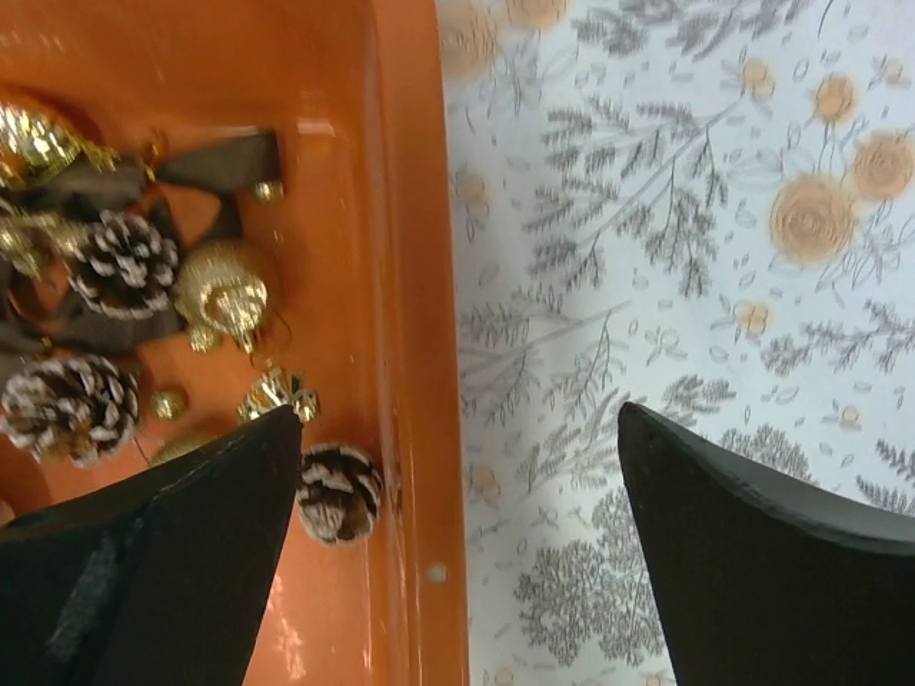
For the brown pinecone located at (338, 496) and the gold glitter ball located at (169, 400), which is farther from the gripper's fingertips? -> The gold glitter ball
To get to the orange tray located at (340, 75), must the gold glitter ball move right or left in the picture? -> Right
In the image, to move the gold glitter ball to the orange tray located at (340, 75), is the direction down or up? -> Up
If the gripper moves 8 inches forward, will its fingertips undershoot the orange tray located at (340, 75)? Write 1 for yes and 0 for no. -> 0
